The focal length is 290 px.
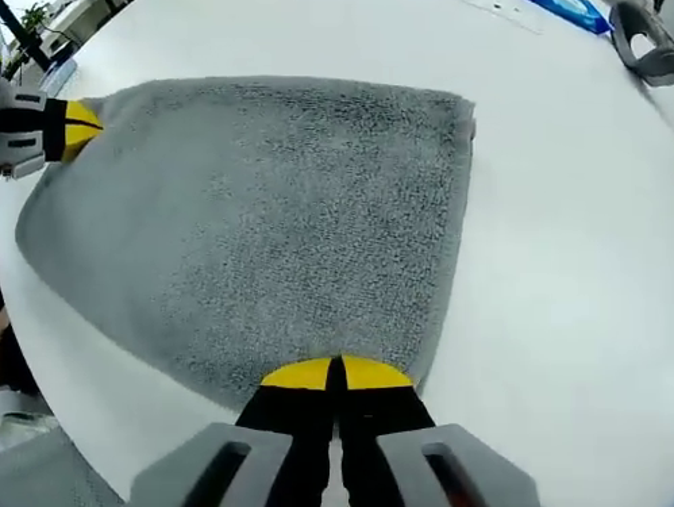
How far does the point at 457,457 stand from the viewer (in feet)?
0.162

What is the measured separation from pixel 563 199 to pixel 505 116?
0.227 feet

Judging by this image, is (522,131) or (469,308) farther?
(522,131)

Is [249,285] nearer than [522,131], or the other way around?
[249,285]

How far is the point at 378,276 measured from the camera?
12.3cm

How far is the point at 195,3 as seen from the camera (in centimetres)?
24.0

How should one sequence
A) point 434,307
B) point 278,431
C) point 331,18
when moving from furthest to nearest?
point 331,18 > point 434,307 > point 278,431

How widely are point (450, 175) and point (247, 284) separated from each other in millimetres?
112

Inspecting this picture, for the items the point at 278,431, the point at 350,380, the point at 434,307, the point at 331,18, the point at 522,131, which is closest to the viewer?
the point at 278,431

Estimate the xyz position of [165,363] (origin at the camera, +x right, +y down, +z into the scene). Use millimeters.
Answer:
(-86, 58, 119)

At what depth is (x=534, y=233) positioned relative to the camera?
0.445 ft

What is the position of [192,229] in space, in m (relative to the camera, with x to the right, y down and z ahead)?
(-0.073, -0.011, 0.131)

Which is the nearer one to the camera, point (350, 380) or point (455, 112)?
point (350, 380)

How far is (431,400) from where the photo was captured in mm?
120

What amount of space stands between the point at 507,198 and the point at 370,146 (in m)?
0.085

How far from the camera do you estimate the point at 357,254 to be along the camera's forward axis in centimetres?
12.5

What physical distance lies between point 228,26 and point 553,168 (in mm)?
316

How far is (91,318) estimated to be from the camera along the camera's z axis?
0.126 meters

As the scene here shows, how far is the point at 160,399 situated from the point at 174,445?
1.18 inches

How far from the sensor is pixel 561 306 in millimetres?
124

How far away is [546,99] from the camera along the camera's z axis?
6.29 inches

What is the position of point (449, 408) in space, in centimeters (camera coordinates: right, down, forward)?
(5.5, 7.7, 11.8)

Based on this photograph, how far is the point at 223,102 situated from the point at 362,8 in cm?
17.8
